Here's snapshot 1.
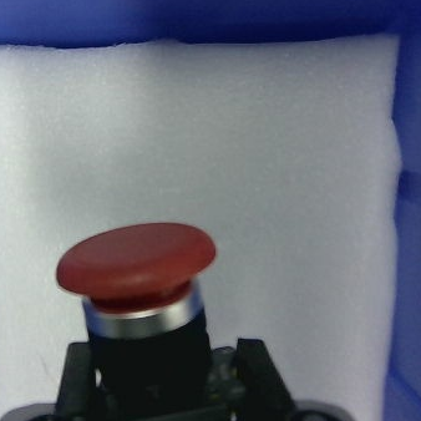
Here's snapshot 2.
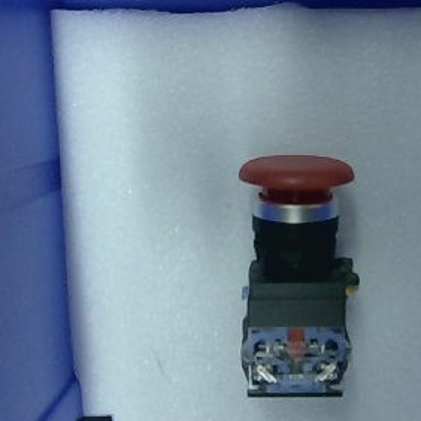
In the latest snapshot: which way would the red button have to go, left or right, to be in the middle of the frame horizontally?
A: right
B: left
B
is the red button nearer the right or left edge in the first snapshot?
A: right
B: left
B
